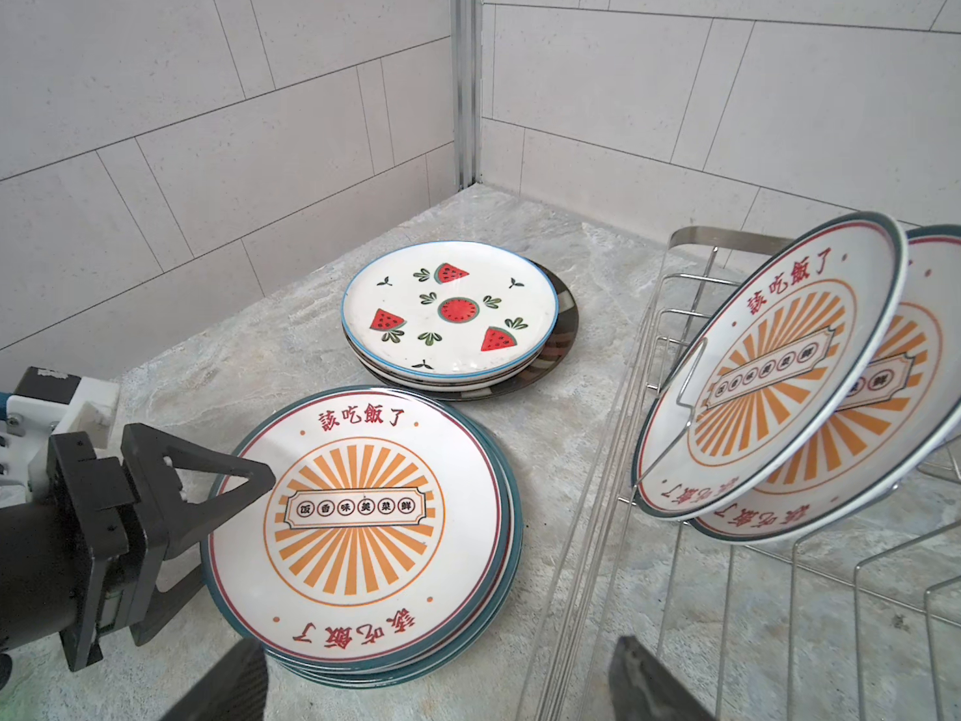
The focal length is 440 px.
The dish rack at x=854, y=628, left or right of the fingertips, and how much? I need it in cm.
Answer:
right: 25.6
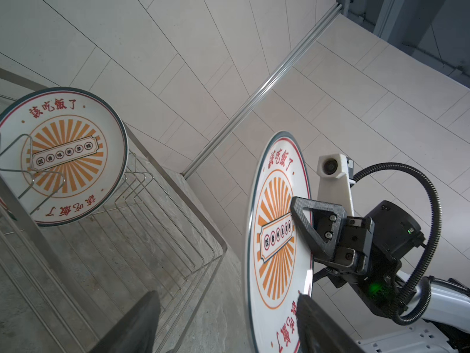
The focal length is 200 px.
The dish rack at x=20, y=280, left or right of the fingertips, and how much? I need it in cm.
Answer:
left: 23.7
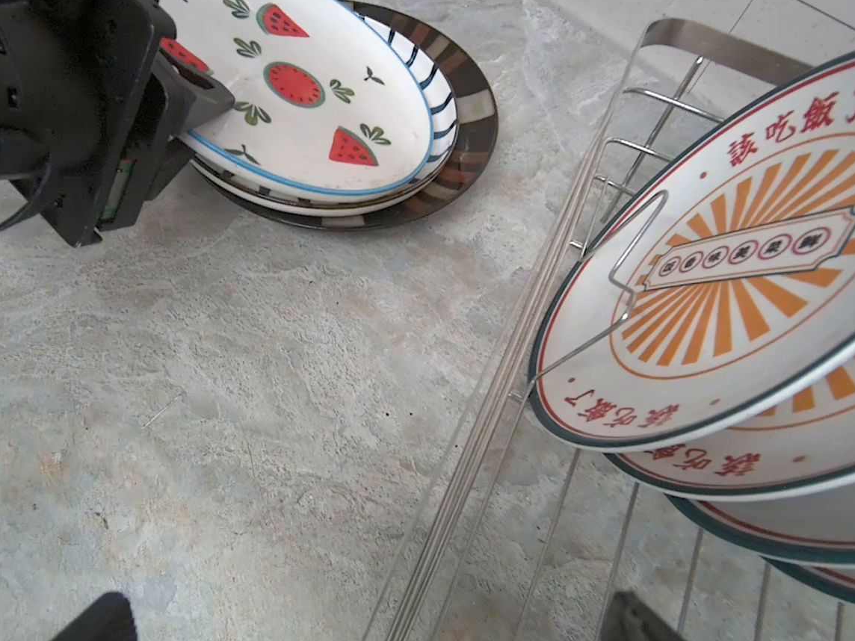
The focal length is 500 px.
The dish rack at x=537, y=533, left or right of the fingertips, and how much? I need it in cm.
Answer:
right: 9.3
